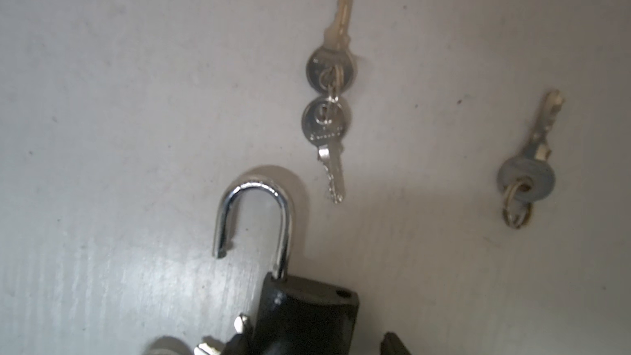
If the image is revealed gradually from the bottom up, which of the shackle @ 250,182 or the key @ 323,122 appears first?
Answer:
the shackle
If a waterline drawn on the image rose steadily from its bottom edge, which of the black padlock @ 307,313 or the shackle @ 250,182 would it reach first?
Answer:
the black padlock
